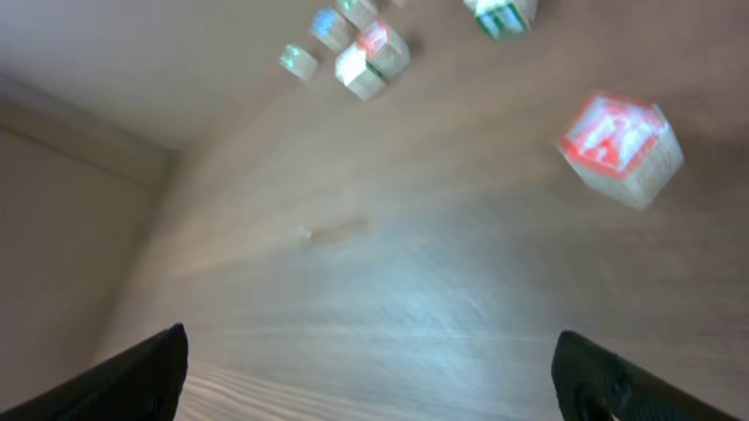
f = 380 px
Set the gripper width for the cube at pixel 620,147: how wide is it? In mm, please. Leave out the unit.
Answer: 48
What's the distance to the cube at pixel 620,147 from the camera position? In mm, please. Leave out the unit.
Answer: 155
